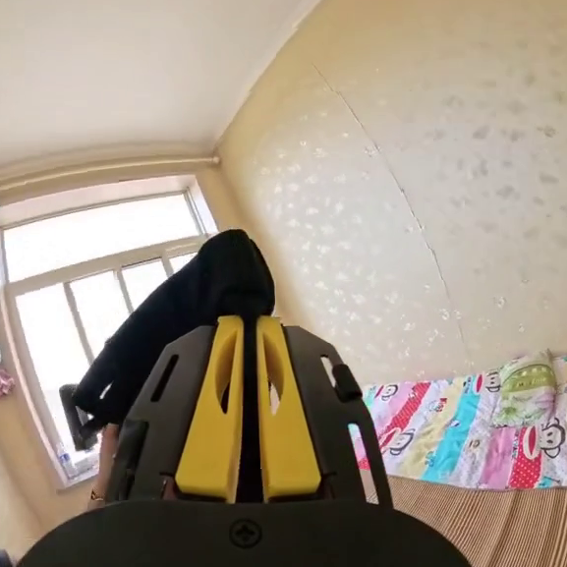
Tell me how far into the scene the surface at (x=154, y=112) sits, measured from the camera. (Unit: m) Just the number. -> 1.78
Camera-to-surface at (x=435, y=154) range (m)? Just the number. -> 1.26
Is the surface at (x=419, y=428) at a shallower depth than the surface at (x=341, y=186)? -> yep
